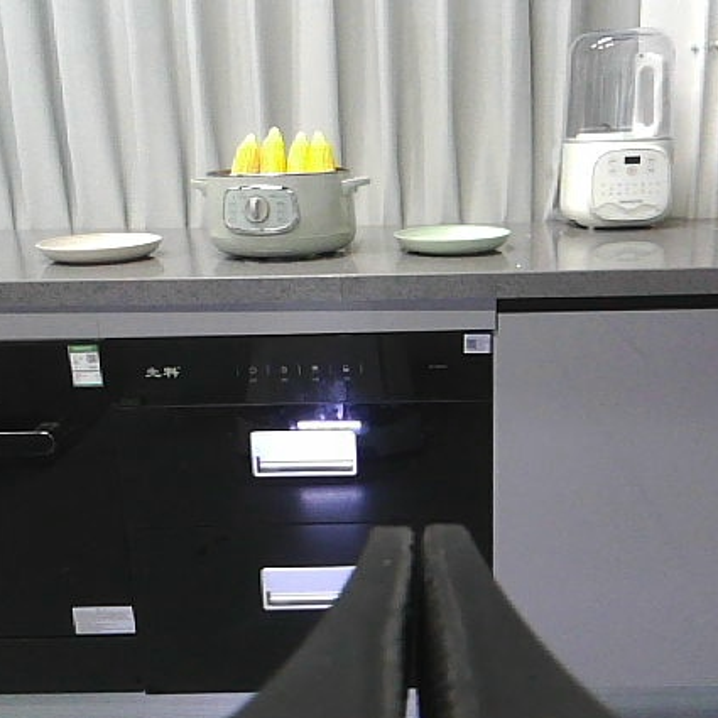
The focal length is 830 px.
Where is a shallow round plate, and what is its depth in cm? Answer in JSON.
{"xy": [438, 240], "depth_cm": 134.1}
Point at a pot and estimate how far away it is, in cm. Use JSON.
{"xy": [291, 212], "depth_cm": 129.2}
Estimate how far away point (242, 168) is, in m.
1.418
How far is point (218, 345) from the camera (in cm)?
125.0
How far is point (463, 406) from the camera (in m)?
1.278
